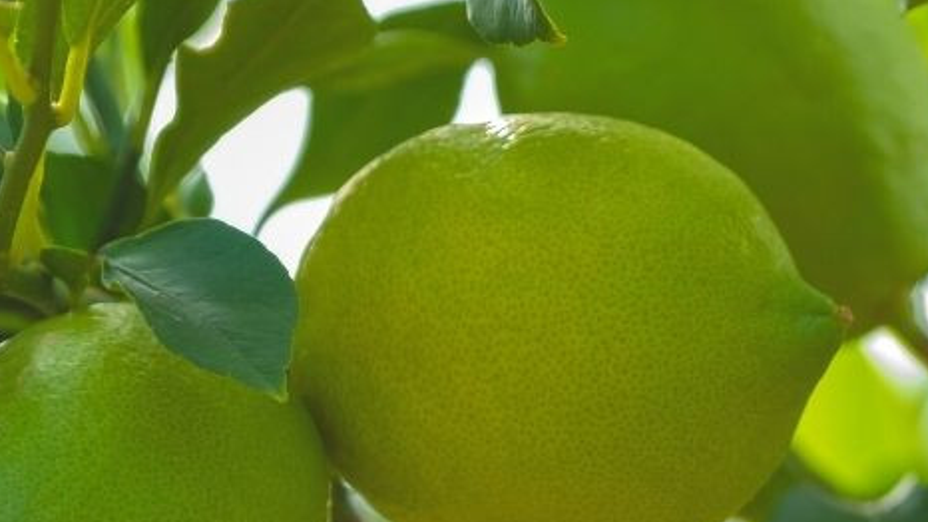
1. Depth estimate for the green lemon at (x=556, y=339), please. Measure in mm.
497 millimeters
